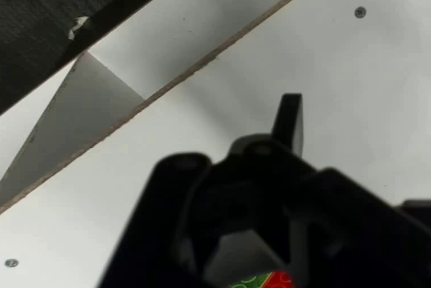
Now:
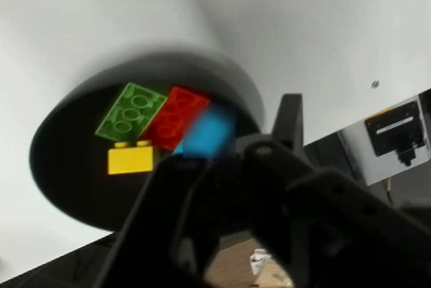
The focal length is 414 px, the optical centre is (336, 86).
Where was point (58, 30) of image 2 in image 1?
hidden
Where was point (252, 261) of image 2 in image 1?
out of view
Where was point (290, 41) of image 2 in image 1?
[380, 182]
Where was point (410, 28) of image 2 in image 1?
out of view
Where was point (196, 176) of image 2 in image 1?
on the gripper
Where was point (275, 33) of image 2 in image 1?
[364, 178]
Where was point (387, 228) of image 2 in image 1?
on the gripper
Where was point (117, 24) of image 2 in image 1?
hidden
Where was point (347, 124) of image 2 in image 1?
out of view
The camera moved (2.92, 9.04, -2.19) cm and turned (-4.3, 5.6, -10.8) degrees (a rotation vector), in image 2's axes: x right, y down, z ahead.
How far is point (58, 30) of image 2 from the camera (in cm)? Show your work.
Same point in image 1: hidden, so can't triangulate
Depth by eye: about 30.2 cm
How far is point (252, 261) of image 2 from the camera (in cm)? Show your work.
Same point in image 1: out of view, so can't triangulate
Depth by eye: about 60.5 cm
